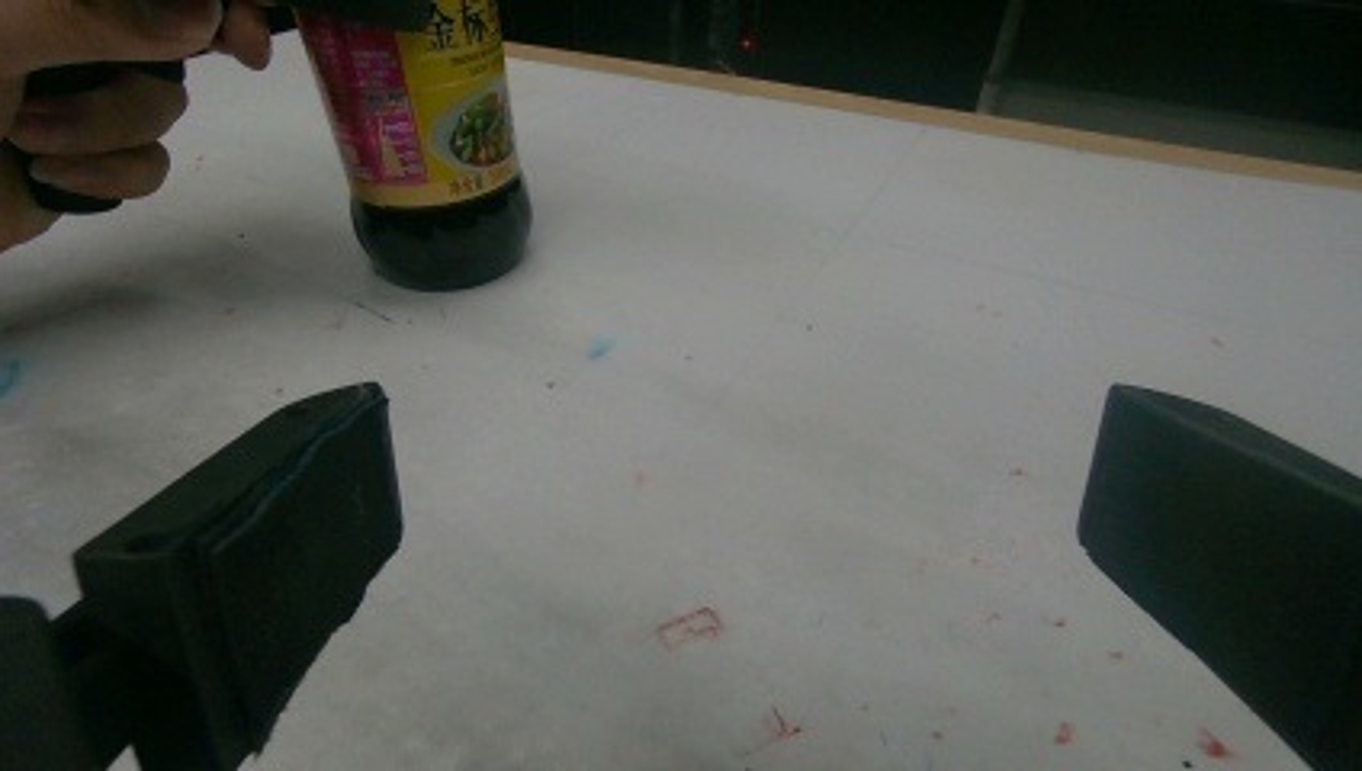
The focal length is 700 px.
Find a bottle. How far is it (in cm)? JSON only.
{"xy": [435, 146], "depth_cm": 22.6}
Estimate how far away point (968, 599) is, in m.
0.157
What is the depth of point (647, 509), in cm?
17.9
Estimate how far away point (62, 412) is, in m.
0.209
